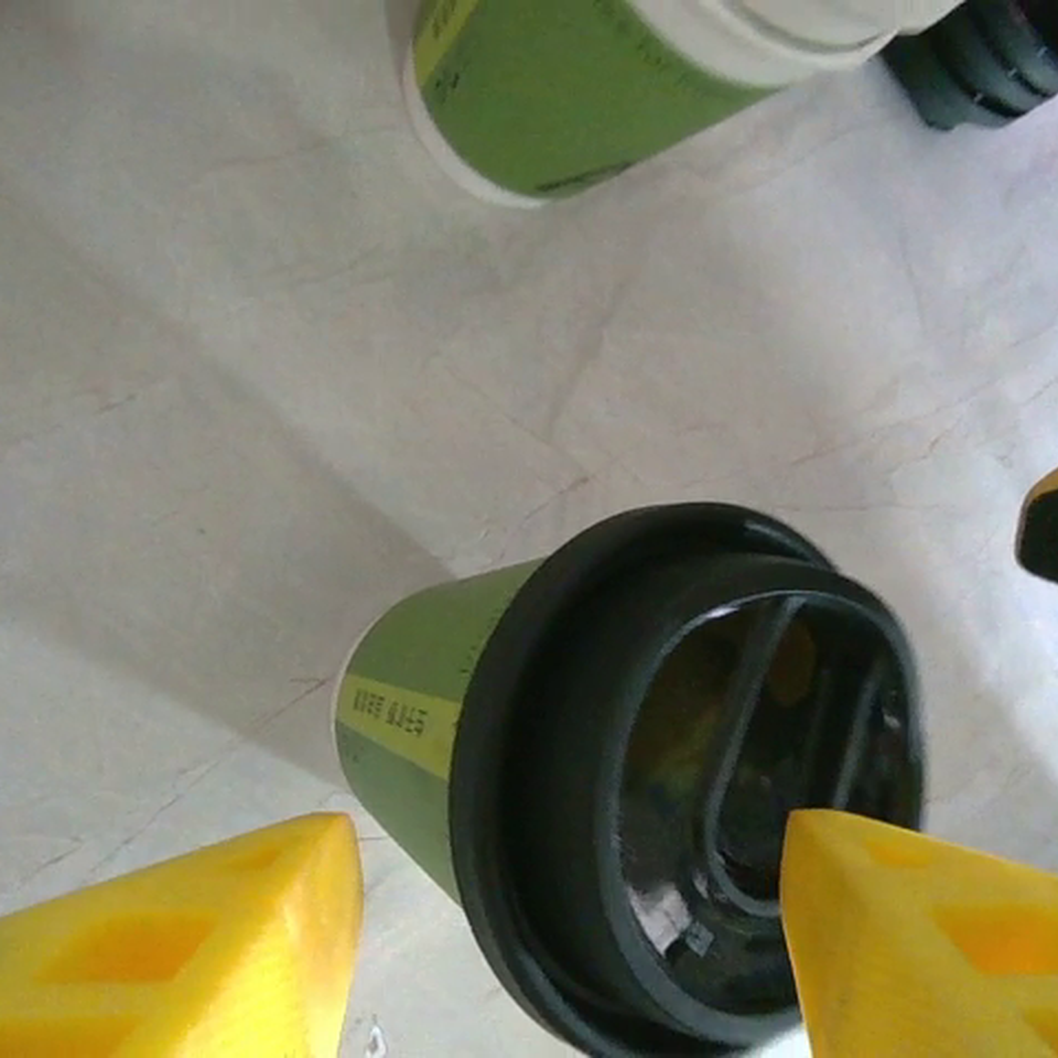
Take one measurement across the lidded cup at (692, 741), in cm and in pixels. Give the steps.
True span ≈ 7.7 cm
Edge pixels: (465, 916), (878, 599)
Span in pixels = √((878 − 465)² + (916 − 599)²) = 521 px
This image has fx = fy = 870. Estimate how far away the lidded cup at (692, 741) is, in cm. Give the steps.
Distance = focal length × true span / span in pixels = 870 × 7.7 / 521 = 12.9 cm
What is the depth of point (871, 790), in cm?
13.9
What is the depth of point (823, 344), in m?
0.320
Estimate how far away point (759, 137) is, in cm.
30.9
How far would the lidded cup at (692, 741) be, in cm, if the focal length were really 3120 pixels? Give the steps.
Distance = focal length × true span / span in pixels = 3120 × 7.7 / 521 = 46.1 cm
